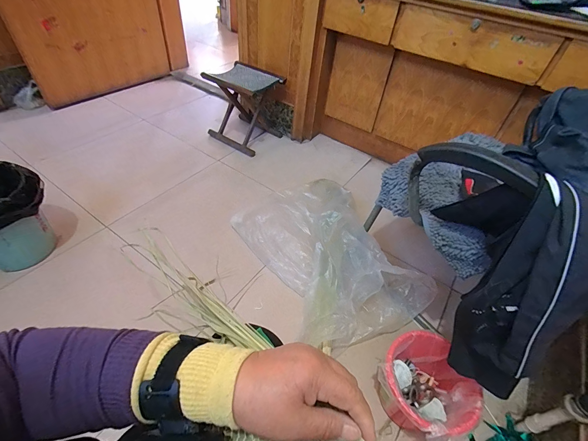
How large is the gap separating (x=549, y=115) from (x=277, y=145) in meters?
1.18

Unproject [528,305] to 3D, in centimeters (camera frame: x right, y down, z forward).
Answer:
(40.8, 14.7, 51.6)

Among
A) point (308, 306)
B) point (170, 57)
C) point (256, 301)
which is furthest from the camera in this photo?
point (170, 57)

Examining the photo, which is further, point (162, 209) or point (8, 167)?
point (162, 209)

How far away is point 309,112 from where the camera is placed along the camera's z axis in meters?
1.62

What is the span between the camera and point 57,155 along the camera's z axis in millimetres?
1488

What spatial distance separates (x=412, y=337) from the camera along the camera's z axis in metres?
0.77

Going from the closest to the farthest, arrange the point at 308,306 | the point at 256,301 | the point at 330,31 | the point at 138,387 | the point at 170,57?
the point at 138,387 < the point at 308,306 < the point at 256,301 < the point at 330,31 < the point at 170,57

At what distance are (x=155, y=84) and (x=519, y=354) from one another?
244.9 cm

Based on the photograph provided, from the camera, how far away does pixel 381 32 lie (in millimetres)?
1183

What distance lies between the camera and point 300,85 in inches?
59.89

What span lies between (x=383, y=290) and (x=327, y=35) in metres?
1.14

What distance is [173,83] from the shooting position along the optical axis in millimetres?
2136

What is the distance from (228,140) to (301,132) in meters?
0.41

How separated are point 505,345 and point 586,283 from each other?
0.18 meters

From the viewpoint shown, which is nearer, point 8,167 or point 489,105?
point 8,167

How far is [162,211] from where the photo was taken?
4.127ft

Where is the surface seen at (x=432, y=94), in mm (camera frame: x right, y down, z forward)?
(599, -548, 1288)

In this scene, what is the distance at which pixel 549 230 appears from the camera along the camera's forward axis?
477 mm

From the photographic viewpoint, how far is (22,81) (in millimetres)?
1678

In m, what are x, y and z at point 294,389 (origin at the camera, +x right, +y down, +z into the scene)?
(0.000, 0.127, 0.224)

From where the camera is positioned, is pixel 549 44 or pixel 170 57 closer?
pixel 549 44

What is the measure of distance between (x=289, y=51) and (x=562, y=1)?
1002mm
